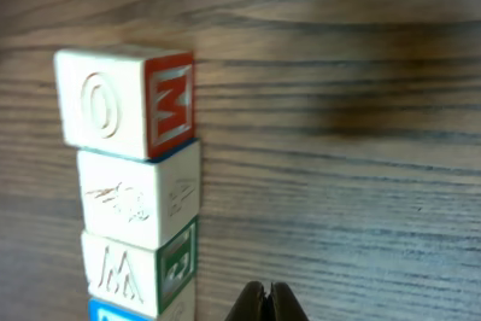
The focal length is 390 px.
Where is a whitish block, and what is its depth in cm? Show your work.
Location: (125, 83)
Opposite edges: (60, 104), (193, 101)
Apparent size = √((193 - 60)² + (104 - 101)²) = 133 px
Real size ≈ 4.0 cm
Depth = focal length × real size / apparent size = 390 × 4.0 / 133 = 11.7 cm
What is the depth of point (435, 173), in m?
0.118
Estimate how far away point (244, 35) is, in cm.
12.4
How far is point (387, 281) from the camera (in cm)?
13.6
